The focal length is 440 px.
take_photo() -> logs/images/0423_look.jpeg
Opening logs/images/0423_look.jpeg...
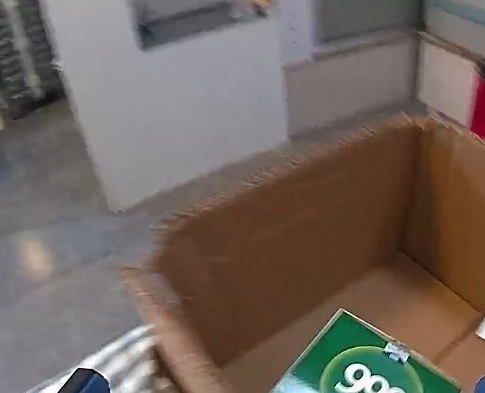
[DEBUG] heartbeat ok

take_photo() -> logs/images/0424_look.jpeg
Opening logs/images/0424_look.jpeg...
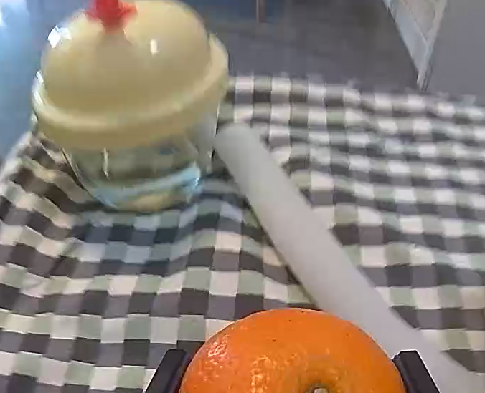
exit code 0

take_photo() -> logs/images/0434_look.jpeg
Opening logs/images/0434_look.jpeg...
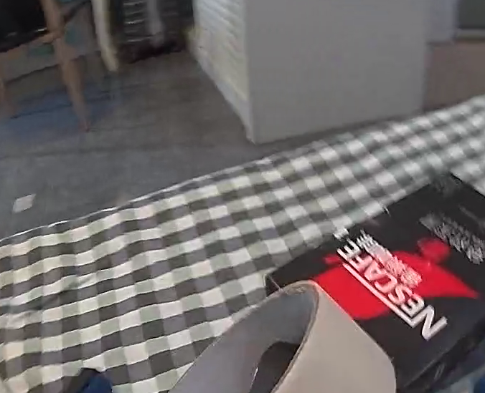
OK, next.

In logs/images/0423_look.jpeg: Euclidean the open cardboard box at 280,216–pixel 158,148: 103 cm
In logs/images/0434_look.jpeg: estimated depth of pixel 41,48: 231 cm
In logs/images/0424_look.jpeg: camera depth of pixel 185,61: 16 cm
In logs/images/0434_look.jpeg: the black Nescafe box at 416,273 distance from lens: 17 cm
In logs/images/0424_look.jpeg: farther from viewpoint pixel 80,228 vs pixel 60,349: pixel 80,228
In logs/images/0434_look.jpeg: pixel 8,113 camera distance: 193 cm
